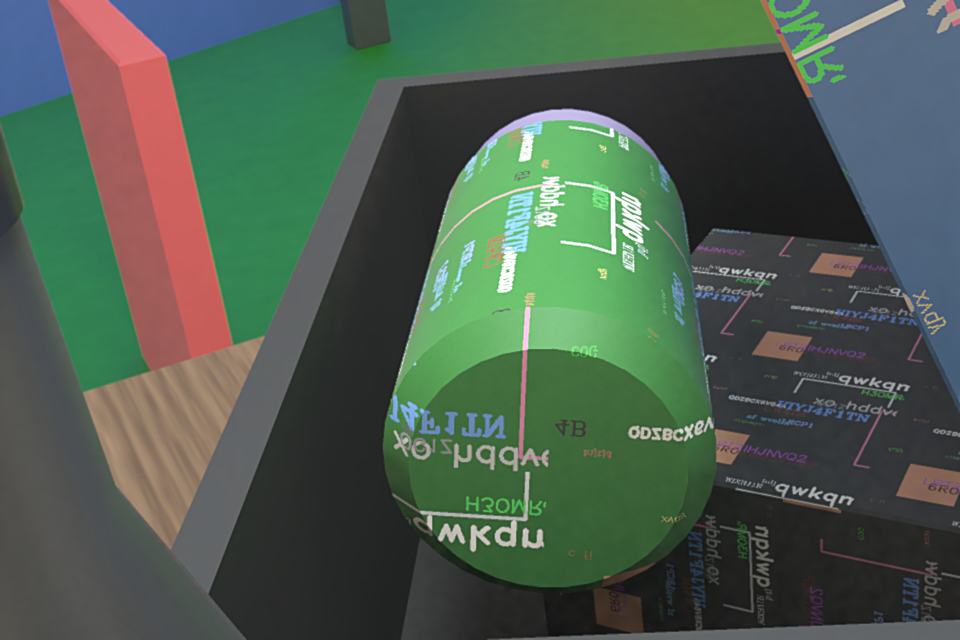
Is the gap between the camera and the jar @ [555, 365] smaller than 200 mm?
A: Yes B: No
B
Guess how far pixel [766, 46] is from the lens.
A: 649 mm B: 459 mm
B
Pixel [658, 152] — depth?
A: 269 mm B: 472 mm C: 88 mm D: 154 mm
B
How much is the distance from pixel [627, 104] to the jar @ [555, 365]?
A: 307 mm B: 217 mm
B
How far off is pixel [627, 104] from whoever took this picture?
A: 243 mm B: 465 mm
B
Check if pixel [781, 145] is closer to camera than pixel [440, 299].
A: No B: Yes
A
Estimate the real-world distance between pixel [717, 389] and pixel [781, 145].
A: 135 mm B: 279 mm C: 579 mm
A
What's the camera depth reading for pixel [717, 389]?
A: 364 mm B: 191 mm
A
